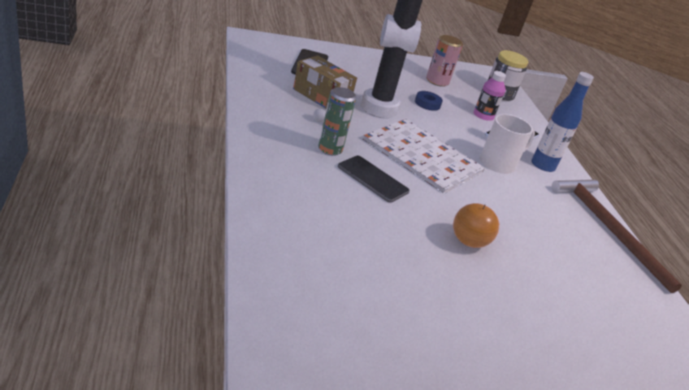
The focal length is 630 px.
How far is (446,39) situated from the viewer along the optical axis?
1.650 m

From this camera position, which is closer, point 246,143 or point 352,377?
point 352,377

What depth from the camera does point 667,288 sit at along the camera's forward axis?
117.5cm

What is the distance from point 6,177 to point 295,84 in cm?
106.8

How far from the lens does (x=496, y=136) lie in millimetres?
1366

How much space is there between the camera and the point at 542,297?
1086mm

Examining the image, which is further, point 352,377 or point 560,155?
point 560,155

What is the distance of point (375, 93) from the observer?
1.474 metres

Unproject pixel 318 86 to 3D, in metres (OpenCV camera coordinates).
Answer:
(-0.059, -0.248, 1.449)

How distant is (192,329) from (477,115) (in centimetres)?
95.8

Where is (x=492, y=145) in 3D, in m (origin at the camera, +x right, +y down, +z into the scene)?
(0.323, -0.107, 1.380)

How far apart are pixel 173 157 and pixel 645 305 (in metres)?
1.747

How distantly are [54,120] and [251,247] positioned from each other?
1.704 meters

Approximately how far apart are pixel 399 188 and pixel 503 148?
278 mm

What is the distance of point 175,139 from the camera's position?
2474mm

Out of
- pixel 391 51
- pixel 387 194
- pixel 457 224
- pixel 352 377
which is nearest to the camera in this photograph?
pixel 352 377

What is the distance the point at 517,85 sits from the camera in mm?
1690

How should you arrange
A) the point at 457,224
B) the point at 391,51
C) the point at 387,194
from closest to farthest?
the point at 457,224 < the point at 387,194 < the point at 391,51

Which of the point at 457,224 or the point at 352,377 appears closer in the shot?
the point at 352,377

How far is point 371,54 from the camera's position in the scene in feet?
5.837

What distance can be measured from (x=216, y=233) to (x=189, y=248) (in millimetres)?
115

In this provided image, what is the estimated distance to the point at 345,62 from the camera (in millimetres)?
1696

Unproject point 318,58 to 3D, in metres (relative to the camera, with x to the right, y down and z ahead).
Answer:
(-0.062, -0.324, 1.498)
